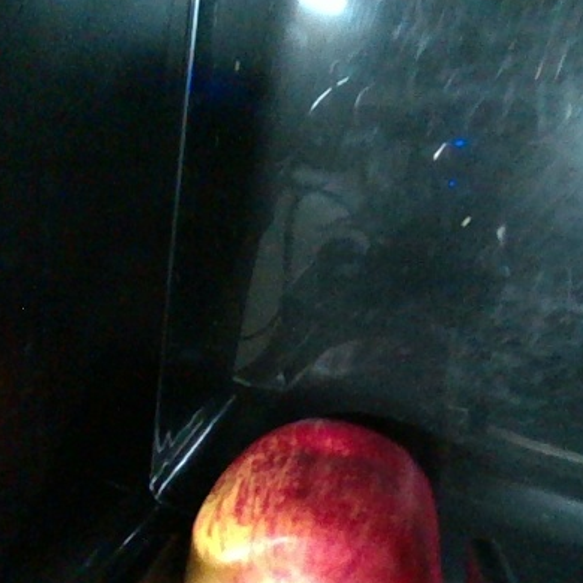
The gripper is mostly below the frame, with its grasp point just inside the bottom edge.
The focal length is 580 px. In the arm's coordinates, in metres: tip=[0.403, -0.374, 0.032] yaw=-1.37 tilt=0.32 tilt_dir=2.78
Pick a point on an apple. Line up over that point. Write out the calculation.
Apple: at (308, 567)
Going straight down, the gripper lands at: (321, 576)
Offset right in the picture ≈ 0.003 m
Offset up in the picture ≈ 0.024 m
Picture right, in the arm's axes = (cos(yaw), sin(yaw)) = (cos(-1.37), sin(-1.37)) = (0.199, -0.980)
Picture up, in the arm's axes = (-sin(yaw), cos(yaw)) = (0.980, 0.199)
Move = offset right * picture right + offset up * picture up = 0.003 * (0.199, -0.980) + 0.024 * (0.980, 0.199) = (0.024, 0.002) m
New position = tip + move = (0.403, -0.374) + (0.024, 0.002) = (0.427, -0.372) m
Length of the move = sqrt(0.024^2 + 0.002^2) = 0.024 m
Lined up before moving (within 0.02 m)? 0.024 >= 0.02, so no
